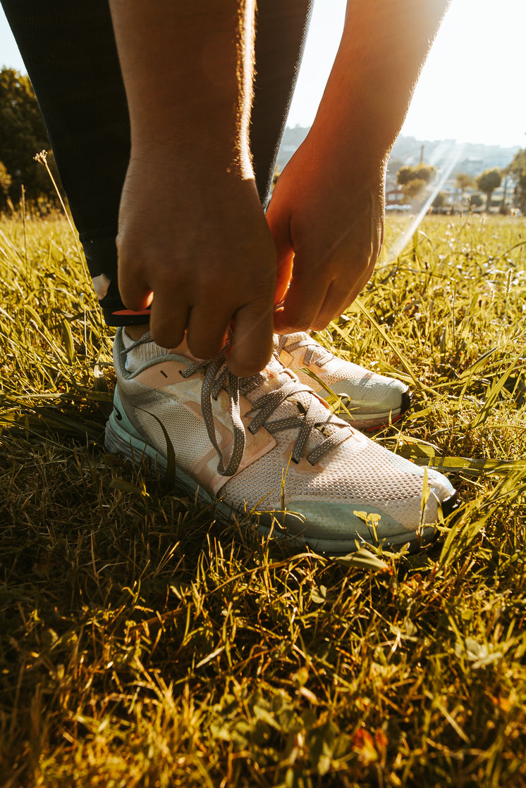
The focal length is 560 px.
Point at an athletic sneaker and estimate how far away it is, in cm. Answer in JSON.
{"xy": [268, 452], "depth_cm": 41.2}
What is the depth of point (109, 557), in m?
0.36
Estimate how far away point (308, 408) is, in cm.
43.1
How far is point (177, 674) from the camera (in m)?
0.30
